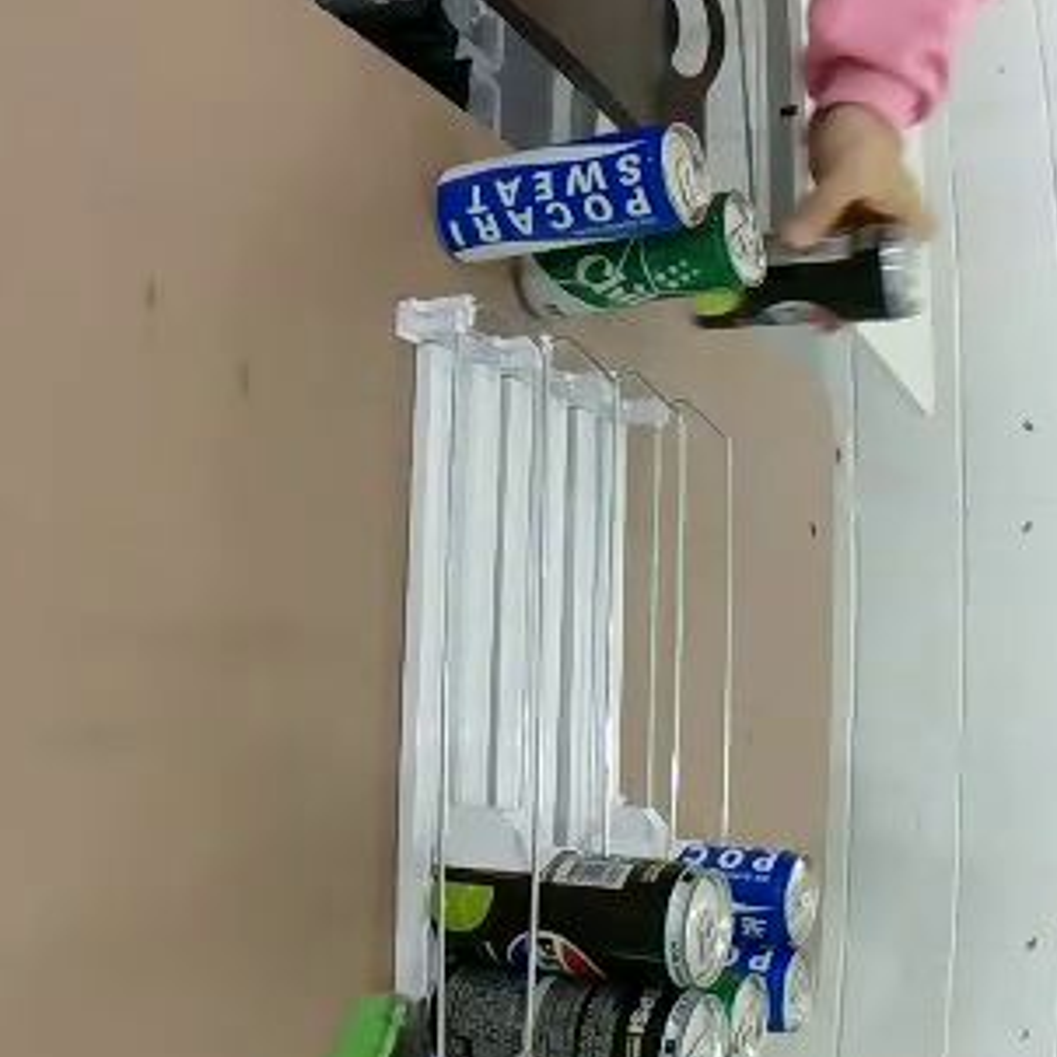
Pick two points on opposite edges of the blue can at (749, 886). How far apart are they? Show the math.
Real size ≈ 5.5 cm
Edge pixels: (749, 848), (749, 946)
Size in pixels = 946 − 848 = 98 px
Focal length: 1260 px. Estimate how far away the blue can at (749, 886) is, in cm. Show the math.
Distance from the camera = focal length × real size ÷ size in pixels = 1260 × 5.5 ÷ 98 = 70.7 cm
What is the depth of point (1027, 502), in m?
2.02
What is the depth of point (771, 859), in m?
0.69
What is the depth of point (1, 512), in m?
0.40
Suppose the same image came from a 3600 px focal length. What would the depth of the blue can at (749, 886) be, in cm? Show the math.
Distance from the camera = focal length × real size ÷ size in pixels = 3600 × 5.5 ÷ 98 = 202.0 cm
